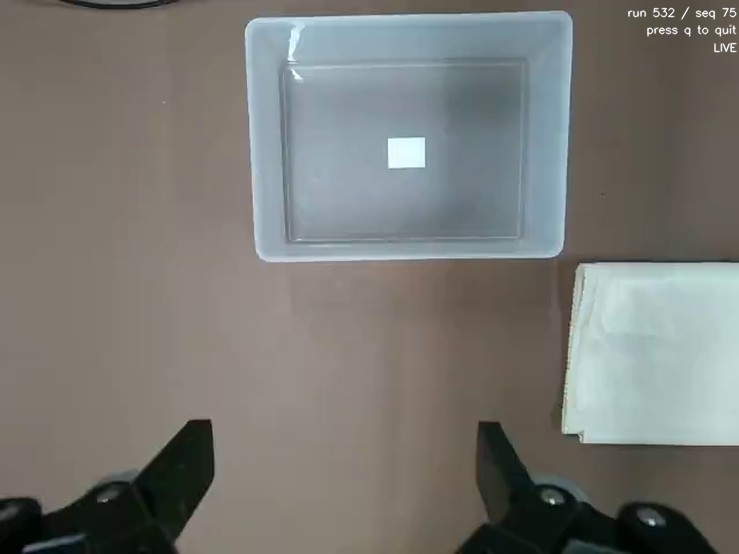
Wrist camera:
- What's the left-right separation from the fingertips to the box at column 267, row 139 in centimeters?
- left by 11.3 cm
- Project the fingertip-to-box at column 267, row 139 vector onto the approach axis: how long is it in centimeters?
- 36.0 cm
